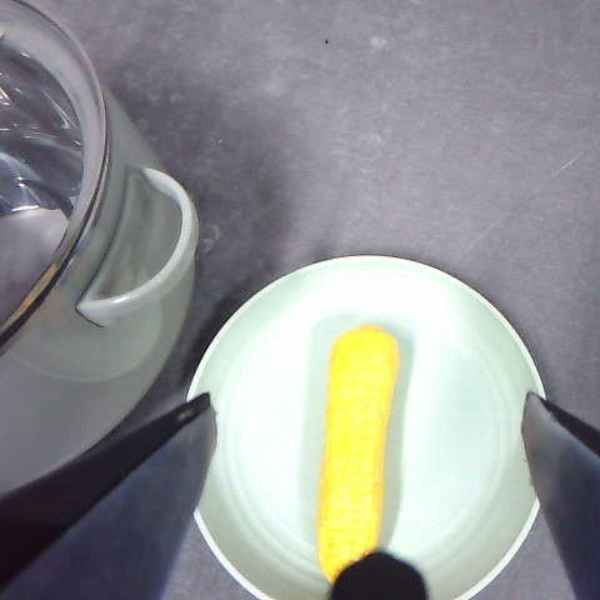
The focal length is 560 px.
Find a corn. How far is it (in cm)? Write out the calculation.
Location: (358, 443)
Opposite edges: (322, 451), (385, 458)
Size in pixels = sqrt((385 - 322)^2 + (458 - 451)^2) = 63 px
True size: about 3.4 cm
Depth = focal length * true size / size in pixels = 560 * 3.4 / 63 = 30.2 cm
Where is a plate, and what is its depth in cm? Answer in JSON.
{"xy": [473, 363], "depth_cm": 34.1}
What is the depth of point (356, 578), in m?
0.179
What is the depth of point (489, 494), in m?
0.315
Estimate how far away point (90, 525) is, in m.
0.081
